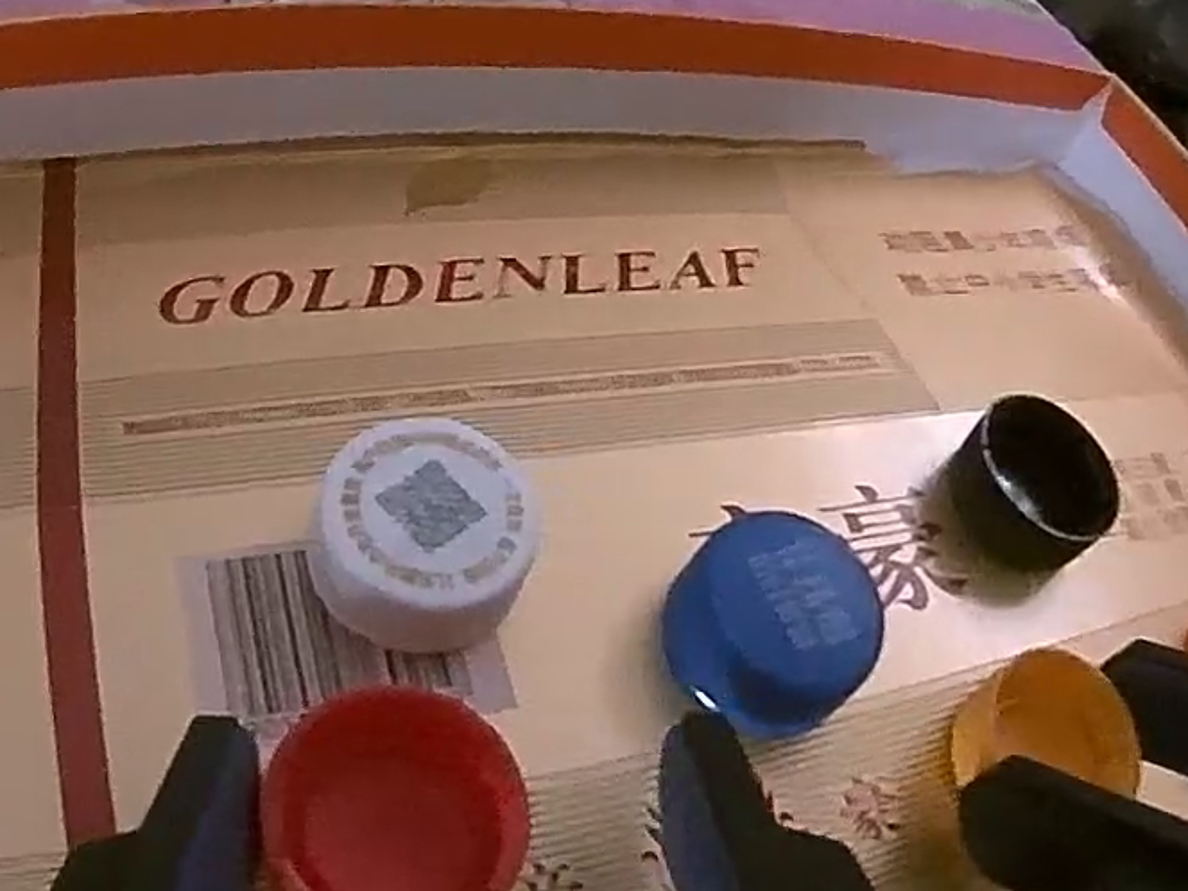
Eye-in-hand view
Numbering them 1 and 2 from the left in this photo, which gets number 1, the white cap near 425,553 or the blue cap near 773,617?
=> The white cap.
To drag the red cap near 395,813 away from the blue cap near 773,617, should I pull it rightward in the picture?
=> No.
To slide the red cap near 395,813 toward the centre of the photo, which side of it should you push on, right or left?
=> Left.
